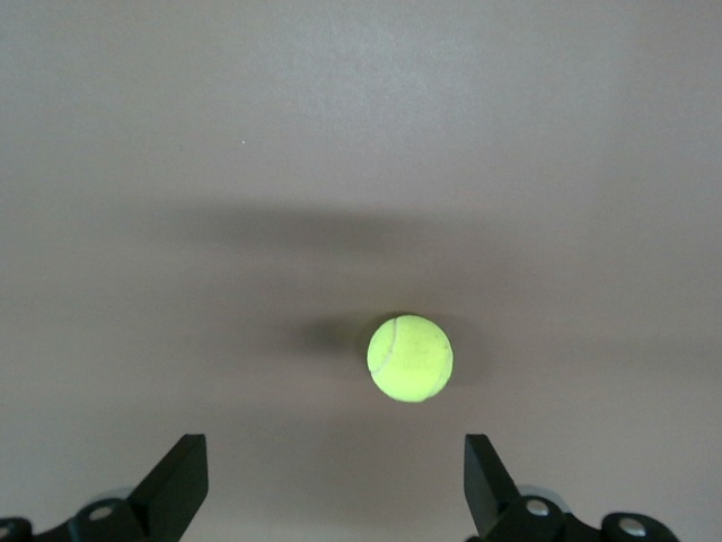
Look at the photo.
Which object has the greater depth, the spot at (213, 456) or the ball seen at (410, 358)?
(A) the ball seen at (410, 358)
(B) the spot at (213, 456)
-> (B)
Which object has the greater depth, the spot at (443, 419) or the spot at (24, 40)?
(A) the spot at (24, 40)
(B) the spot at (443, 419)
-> (B)
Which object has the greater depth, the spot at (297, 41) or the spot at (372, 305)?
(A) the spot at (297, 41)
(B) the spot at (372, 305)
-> (B)
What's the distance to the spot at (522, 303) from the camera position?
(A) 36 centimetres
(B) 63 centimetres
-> (A)
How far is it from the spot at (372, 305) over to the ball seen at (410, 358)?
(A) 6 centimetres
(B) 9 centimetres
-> (A)
